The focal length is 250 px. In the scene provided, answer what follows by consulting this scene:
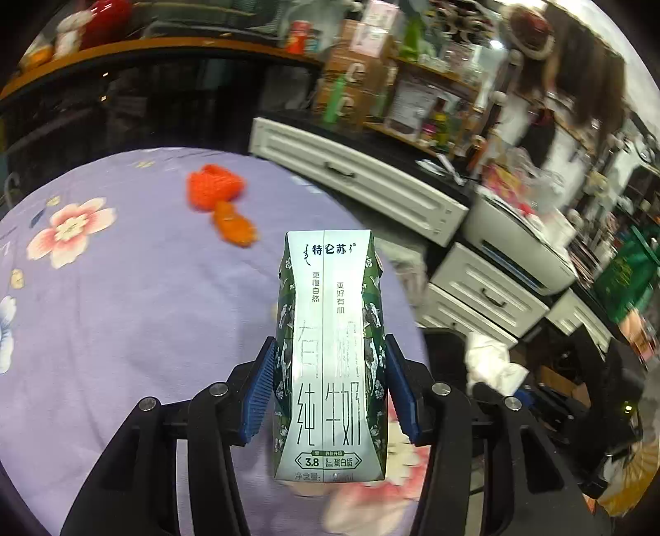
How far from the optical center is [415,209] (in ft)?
2.23

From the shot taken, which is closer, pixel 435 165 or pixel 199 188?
pixel 199 188

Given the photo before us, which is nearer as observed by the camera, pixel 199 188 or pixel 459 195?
pixel 199 188

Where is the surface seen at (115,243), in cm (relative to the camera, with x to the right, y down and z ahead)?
(-24.7, -3.8, 21.1)

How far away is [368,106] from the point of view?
83.1 centimetres

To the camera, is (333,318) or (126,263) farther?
(126,263)

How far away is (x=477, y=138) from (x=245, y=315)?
0.97 m

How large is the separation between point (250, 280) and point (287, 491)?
7.31 inches

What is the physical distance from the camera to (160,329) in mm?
171

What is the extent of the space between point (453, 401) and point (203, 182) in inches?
12.98

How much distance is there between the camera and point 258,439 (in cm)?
14.0

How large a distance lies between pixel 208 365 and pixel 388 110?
956 mm

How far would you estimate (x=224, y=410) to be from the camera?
68 millimetres

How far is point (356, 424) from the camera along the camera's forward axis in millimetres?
88

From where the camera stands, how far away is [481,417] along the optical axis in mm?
65

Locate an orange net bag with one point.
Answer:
(212, 187)

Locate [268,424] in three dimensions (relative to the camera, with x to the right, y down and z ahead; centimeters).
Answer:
(-4.3, 10.2, 15.1)

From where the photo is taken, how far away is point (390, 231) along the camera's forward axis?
0.84m
